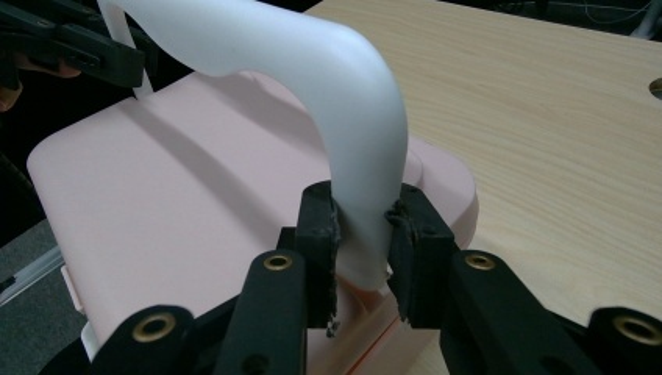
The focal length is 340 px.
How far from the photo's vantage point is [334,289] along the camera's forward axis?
3.14 inches

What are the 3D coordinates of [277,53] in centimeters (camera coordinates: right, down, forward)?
(-1.3, -3.3, 8.4)

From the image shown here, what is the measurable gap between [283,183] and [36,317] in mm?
1309

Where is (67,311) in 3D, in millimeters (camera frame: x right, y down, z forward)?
(-814, 387, 1043)

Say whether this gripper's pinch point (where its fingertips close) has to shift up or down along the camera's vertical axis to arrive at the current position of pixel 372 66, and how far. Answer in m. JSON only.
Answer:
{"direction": "up", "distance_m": 0.034}

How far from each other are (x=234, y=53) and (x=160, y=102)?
165mm

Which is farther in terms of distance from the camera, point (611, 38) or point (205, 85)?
point (611, 38)

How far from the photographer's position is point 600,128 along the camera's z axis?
334mm

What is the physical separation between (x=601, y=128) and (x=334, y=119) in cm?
37.0

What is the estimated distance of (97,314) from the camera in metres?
0.123

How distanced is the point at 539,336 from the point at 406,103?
38.5cm

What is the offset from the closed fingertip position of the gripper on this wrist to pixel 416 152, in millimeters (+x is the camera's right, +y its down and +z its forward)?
(39, -26, 77)

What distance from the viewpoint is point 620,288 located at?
0.241 metres

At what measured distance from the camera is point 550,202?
293 millimetres

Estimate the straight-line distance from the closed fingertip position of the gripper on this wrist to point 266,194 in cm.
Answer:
7.4

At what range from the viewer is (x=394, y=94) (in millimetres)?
78

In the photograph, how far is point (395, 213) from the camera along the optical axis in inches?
3.57

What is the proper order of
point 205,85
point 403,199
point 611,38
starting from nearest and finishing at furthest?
point 403,199 < point 205,85 < point 611,38

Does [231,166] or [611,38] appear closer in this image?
[231,166]

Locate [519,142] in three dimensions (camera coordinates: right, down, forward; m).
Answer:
(0.191, -0.045, 0.342)

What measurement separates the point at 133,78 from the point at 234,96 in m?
0.060

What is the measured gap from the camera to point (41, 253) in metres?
1.206

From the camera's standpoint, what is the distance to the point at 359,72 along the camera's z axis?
0.075 m

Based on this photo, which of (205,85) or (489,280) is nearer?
(489,280)

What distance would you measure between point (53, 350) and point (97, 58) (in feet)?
3.834

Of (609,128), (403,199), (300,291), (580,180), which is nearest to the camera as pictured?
(300,291)

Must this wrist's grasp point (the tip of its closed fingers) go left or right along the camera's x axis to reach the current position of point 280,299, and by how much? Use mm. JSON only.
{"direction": "left", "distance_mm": 18}
